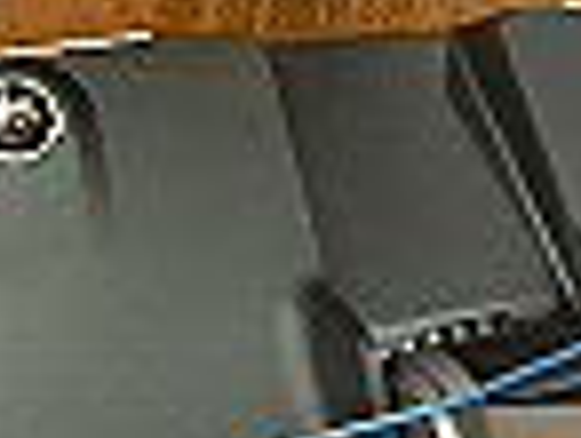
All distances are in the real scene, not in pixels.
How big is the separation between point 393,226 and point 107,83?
0.715 ft

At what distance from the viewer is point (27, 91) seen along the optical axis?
0.44m

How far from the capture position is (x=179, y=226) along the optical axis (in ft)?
1.44

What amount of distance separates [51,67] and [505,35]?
1.108 ft

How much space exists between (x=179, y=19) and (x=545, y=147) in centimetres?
42.7

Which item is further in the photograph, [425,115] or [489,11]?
[489,11]

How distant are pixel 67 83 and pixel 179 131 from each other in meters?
0.07

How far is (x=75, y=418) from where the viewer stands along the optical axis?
400 mm

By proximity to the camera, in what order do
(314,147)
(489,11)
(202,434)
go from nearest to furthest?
(202,434), (314,147), (489,11)

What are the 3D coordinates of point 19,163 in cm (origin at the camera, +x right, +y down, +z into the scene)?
(-16.3, -3.4, 42.7)

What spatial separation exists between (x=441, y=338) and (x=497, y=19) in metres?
0.25

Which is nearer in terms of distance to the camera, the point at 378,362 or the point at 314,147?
the point at 378,362

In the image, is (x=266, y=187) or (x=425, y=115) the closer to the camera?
(x=266, y=187)

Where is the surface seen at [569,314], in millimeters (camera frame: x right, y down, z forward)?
(180, 62, 477)

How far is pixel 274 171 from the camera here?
0.46 metres

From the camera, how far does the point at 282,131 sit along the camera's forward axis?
472 millimetres

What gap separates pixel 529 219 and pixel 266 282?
22.3cm

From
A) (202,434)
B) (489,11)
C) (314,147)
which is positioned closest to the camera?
(202,434)

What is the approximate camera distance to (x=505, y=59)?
0.57 meters

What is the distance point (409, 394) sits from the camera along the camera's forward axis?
41.0 cm

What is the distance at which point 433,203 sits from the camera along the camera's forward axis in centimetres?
52.9

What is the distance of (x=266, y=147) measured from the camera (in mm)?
466

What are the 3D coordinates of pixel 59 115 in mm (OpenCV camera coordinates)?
(-142, -64, 438)
